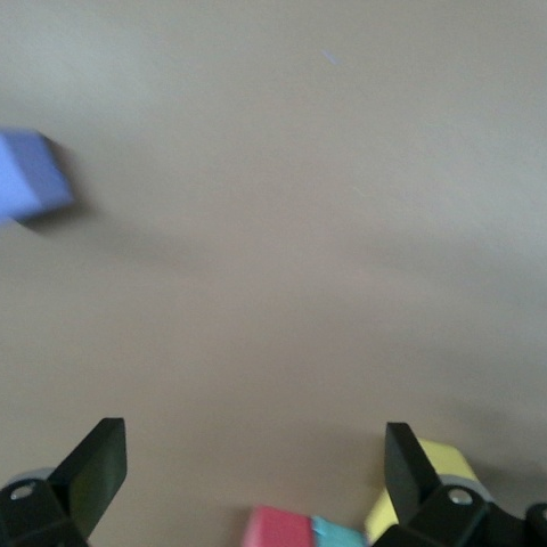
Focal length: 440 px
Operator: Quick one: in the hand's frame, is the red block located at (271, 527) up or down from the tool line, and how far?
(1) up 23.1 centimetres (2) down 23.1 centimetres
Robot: 2
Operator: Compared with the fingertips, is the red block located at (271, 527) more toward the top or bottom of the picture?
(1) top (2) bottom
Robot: 2
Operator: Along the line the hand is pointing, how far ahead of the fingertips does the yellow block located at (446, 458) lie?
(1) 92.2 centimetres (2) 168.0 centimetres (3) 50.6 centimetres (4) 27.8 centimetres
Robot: 4
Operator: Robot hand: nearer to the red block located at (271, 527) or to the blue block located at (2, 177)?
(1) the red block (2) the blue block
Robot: 2
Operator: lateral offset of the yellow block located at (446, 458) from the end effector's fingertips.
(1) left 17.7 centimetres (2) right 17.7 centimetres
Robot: 2
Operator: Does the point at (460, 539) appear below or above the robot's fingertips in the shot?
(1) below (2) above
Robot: 1
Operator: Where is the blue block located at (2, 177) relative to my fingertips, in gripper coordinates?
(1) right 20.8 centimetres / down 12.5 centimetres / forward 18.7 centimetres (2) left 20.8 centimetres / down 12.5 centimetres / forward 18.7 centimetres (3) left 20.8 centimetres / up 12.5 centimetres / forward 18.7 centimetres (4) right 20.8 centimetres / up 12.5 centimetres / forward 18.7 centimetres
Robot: 3
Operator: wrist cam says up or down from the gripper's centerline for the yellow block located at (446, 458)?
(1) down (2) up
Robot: 1
